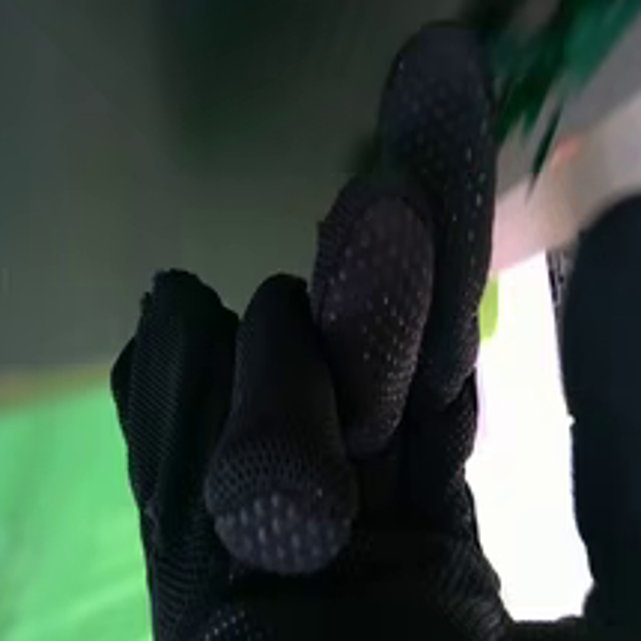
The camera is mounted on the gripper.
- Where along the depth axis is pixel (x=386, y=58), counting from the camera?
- About 3.9 inches.
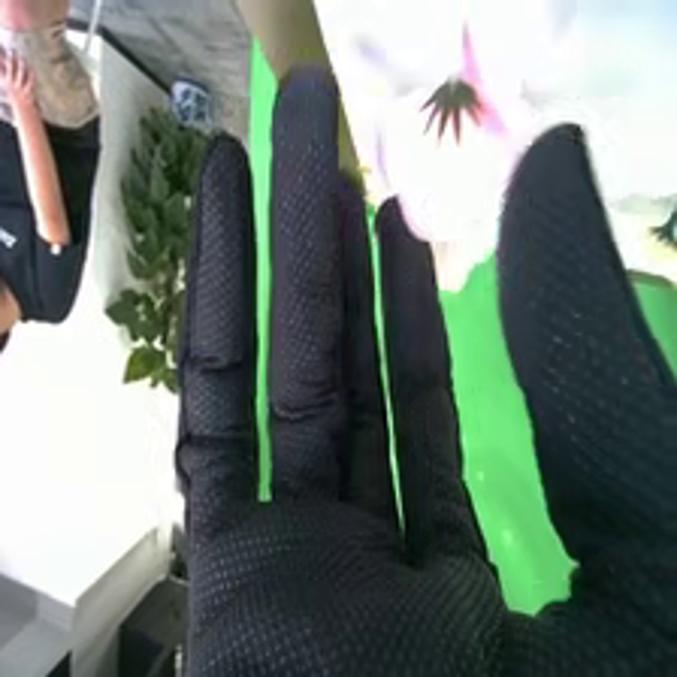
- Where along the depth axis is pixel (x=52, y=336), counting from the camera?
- About 96.9 inches.
